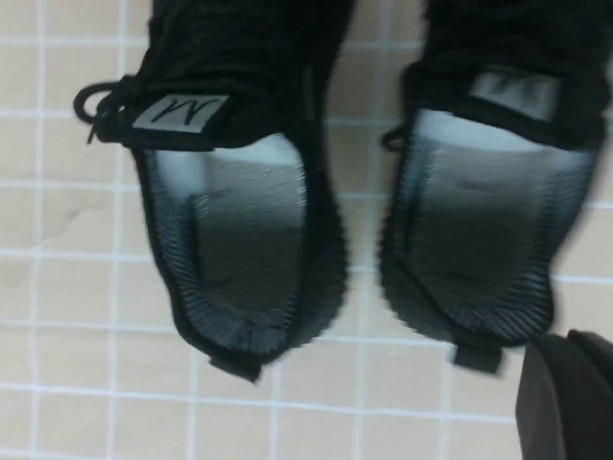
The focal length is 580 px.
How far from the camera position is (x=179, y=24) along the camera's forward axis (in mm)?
241

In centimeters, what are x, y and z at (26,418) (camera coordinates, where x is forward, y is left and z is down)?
(35.4, 16.6, 11.2)

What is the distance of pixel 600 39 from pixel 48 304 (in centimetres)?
31.8

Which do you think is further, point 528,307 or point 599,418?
point 528,307

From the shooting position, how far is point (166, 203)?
0.861 ft

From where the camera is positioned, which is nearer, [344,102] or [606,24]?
[606,24]

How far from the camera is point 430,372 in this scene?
1.029 ft

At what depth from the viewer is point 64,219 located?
34.6 cm

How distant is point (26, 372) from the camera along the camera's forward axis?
353mm

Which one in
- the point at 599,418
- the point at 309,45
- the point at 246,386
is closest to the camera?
the point at 599,418

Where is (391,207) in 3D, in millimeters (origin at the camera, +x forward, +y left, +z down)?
(236, -35, -9)

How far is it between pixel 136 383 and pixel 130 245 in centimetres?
8.0

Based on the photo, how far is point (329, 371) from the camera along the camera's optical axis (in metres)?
0.323

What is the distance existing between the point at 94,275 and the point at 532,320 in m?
0.245

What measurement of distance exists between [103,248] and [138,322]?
0.047 meters

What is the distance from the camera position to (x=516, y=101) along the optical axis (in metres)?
0.209

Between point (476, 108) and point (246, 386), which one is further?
point (246, 386)

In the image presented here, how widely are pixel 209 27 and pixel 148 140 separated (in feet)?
0.205

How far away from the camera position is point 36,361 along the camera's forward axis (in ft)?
1.154

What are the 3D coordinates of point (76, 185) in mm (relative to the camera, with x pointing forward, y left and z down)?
(344, 133, -26)

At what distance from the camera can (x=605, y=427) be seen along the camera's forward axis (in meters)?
0.084

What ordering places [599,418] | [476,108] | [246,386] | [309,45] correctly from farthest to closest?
[246,386] → [309,45] → [476,108] → [599,418]
